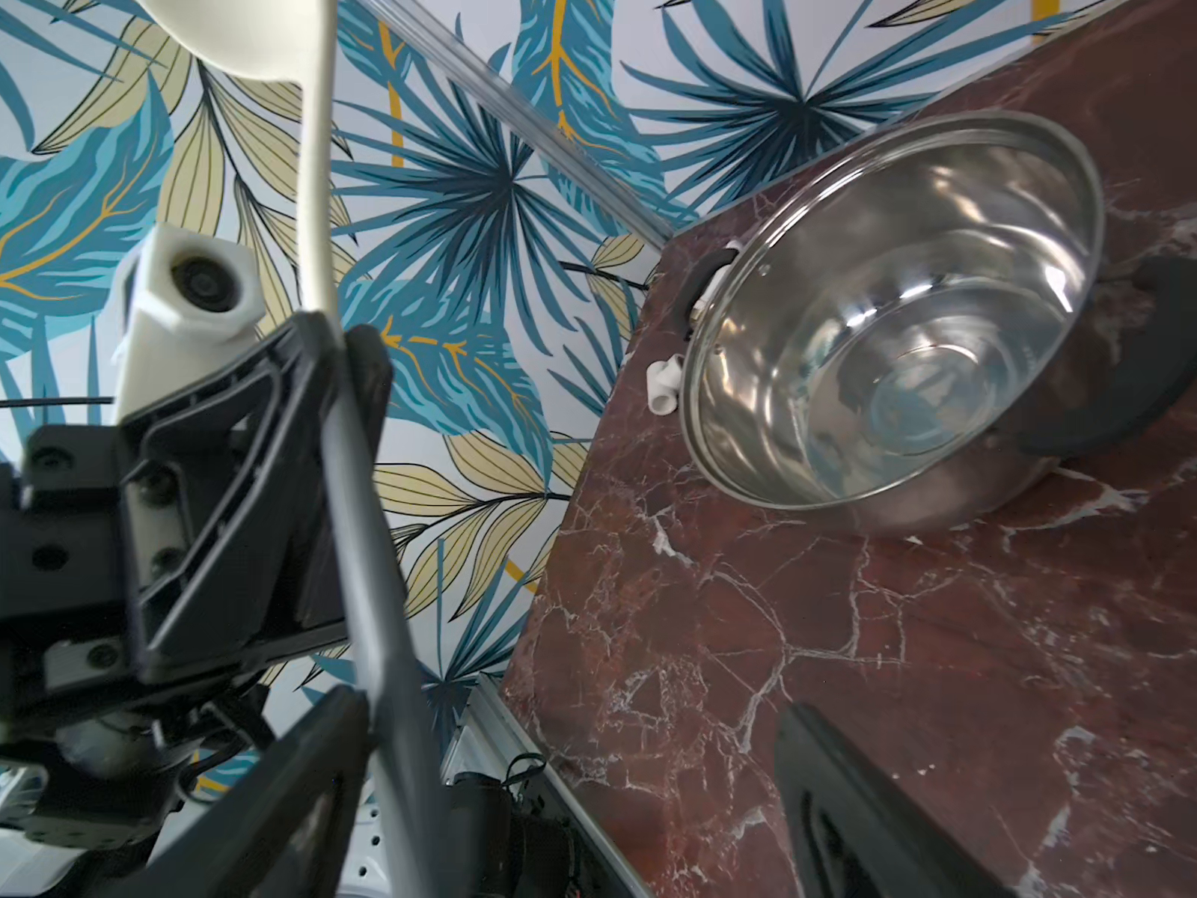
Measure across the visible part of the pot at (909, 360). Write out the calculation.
True span ~ 24.9 cm
Edges: (847, 157), (1021, 490)
Span in the image = sqrt((1021 - 847)**2 + (490 - 157)**2) = 376 px
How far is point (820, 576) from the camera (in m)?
0.39
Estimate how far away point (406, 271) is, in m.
0.69
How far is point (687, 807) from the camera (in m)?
0.40
